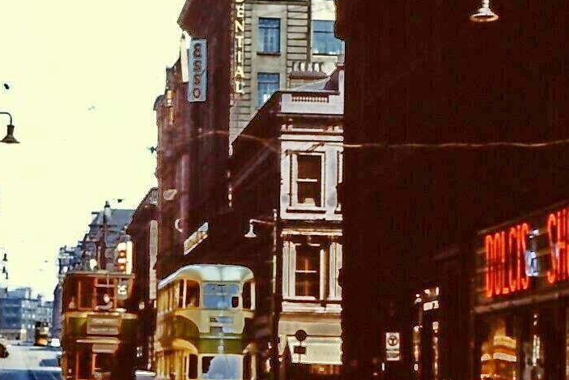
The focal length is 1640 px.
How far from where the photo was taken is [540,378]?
4590cm

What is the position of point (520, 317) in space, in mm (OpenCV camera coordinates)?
(6844, 3691, 47715)

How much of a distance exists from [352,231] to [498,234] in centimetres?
2325

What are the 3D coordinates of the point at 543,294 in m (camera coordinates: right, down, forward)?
(7.06, 2.86, 44.98)

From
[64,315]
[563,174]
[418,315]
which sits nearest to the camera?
[563,174]

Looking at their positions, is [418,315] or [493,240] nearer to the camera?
[493,240]

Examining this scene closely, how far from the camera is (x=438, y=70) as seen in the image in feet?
186

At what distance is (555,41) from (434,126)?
13.2 m

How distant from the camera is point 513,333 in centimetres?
4843

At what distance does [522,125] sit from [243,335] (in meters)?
9.89

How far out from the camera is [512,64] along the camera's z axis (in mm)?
48074

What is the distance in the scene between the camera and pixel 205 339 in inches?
1777

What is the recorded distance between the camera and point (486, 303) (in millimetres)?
50702

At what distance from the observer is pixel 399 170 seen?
2468 inches

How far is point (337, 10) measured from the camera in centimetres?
7693

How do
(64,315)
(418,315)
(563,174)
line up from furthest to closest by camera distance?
(418,315), (64,315), (563,174)

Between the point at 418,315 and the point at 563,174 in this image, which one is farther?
the point at 418,315

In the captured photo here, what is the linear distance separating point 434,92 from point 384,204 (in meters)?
10.00

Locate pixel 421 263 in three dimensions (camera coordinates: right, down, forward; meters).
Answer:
(5.00, 2.70, 60.17)

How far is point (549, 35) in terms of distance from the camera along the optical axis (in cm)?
4465

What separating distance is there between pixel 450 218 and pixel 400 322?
386 inches

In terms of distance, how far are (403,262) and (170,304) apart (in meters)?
18.3

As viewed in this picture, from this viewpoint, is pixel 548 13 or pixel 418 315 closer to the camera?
pixel 548 13
